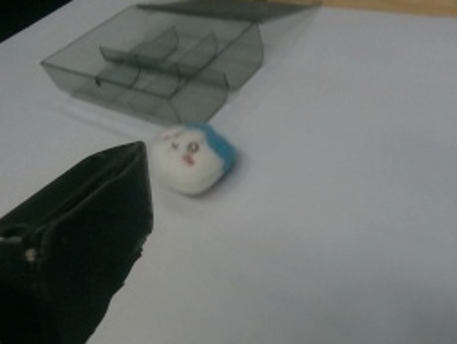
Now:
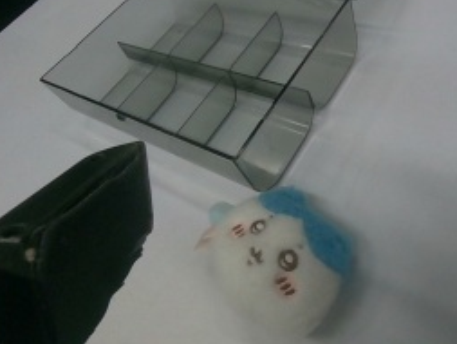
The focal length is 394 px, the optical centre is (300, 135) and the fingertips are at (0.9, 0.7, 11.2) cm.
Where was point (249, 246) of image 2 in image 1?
[171, 142]
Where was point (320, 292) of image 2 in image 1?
[210, 165]
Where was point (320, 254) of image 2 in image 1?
[213, 146]
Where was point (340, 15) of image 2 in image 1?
[250, 31]
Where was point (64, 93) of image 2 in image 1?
[58, 72]
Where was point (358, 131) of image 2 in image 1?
[255, 102]
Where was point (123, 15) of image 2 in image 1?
[106, 30]
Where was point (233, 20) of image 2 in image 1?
[185, 40]
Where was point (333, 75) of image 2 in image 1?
[245, 72]
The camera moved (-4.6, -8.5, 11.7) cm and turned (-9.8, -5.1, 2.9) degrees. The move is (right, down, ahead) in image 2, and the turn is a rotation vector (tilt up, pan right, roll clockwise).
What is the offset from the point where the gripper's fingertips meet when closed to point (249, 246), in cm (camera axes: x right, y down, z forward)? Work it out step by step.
Same point in image 1: (171, 142)
Lens distortion: small
Without the rotation = (171, 142) rotated by (9.8, 5.1, -2.9) degrees = (207, 80)
Parallax in y = 80 - 246 = -166 px
Pixels from centre = 80 - 135 = -55 px
Depth = (focal length * move down - pixels from centre * move ahead) / parallax = (394 * (-8.5) - (-55) * 11.7) / (-166) = (-3349 - (-643.5)) / (-166) = -2705.5 / (-166) = 16.3 cm
Right of the camera = (x - centre x) * depth / focal length = (249 - 300) * 16.3 / 394 = -2.1 cm
Down from the camera = (y - centre y) * depth / focal length = (246 - 135) * 16.3 / 394 = 4.6 cm
From the fingertips = (right, down, depth) - fingertips = (-2.1, 4.6, 16.3) - (0.9, 0.7, 11.2) = (-3.0, 3.9, 5.1) cm
Would closing now pinch that exact spot? no
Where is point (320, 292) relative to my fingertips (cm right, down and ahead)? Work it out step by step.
Same point in image 1: (210, 165)
Lens distortion: small
Without the rotation = (210, 165) rotated by (9.8, 5.1, -2.9) degrees = (246, 101)
Parallax in y = 101 - 292 = -191 px
Pixels from centre = 101 - 135 = -34 px
Depth = (focal length * move down - pixels from centre * move ahead) / parallax = (394 * (-8.5) - (-34) * 11.7) / (-191) = (-3349 - (-397.8)) / (-191) = -2951.2 / (-191) = 15.5 cm
Right of the camera = (x - centre x) * depth / focal length = (320 - 300) * 15.5 / 394 = 0.8 cm
Down from the camera = (y - centre y) * depth / focal length = (292 - 135) * 15.5 / 394 = 6.2 cm
From the fingertips = (right, down, depth) - fingertips = (0.8, 6.2, 15.5) - (0.9, 0.7, 11.2) = (-0.1, 5.5, 4.3) cm
Would closing now pinch that exact spot? no
